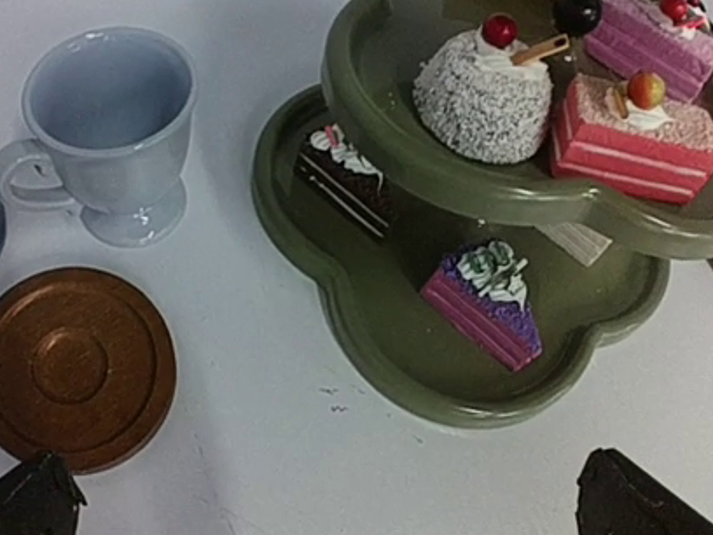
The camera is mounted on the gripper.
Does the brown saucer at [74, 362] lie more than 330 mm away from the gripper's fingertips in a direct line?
no

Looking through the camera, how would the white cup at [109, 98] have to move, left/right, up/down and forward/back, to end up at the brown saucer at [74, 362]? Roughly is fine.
9 mm to the left, 137 mm down, 35 mm back

